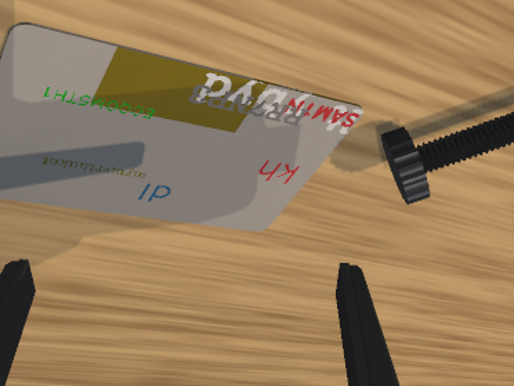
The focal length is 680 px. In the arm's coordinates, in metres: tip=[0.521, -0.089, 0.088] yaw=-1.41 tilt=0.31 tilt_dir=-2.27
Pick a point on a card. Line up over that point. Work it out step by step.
Card: pixel (145, 133)
Where the gripper would land: (158, 120)
Offset right in the image ≈ -0.003 m
Offset up in the image ≈ -0.004 m
Image right, in the arm's axes = (cos(yaw), sin(yaw)) = (cos(-1.41), sin(-1.41)) = (0.160, -0.987)
Image up, in the arm's axes = (-sin(yaw), cos(yaw)) = (0.987, 0.160)
Move = offset right * image right + offset up * image up = -0.003 * (0.160, -0.987) + (-0.004) * (0.987, 0.160) = (-0.004, 0.002) m
Target = tip + move = (0.521, -0.089) + (-0.004, 0.002) = (0.517, -0.087) m
Length of the move = sqrt((-0.004)^2 + 0.002^2) = 0.004 m
Already lined up (within 0.02 m)? 0.004 < 0.02, so yes
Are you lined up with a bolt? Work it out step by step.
Bolt: pixel (476, 140)
Where the gripper would land: (158, 120)
Offset right in the image ≈ 0.078 m
Offset up in the image ≈ -0.013 m
Image right, in the arm's axes = (cos(yaw), sin(yaw)) = (cos(-1.41), sin(-1.41)) = (0.160, -0.987)
Image up, in the arm's axes = (-sin(yaw), cos(yaw)) = (0.987, 0.160)
Move = offset right * image right + offset up * image up = 0.078 * (0.160, -0.987) + (-0.013) * (0.987, 0.160) = (0.000, -0.079) m
Target = tip + move = (0.521, -0.089) + (0.000, -0.079) = (0.521, -0.168) m
Length of the move = sqrt(0.000^2 + (-0.079)^2) = 0.079 m
Lined up (within 0.02 m)? 0.079 >= 0.02, so no
